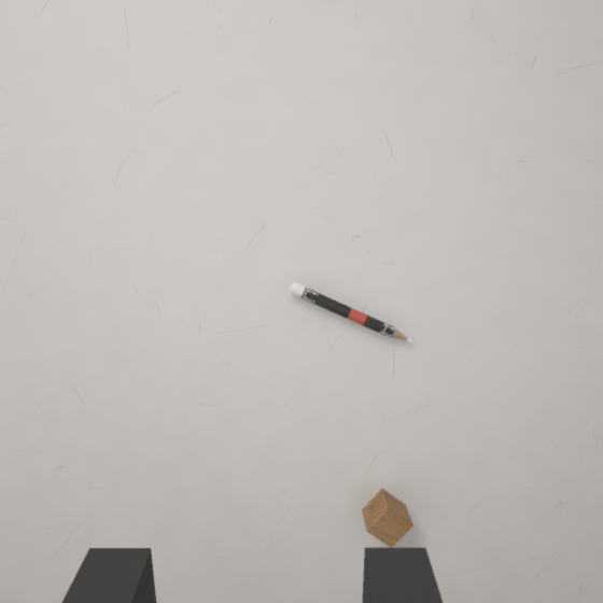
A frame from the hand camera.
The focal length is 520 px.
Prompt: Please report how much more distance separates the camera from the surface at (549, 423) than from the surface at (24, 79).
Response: ~78 millimetres.

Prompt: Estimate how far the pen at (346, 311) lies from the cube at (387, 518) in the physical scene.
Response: ~150 millimetres.

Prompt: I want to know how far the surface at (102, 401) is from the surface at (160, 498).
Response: ~85 millimetres.

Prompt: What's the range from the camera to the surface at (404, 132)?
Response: ~313 millimetres.

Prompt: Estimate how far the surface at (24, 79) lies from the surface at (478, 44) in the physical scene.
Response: ~262 millimetres.

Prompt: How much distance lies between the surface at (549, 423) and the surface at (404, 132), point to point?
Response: ~231 millimetres.

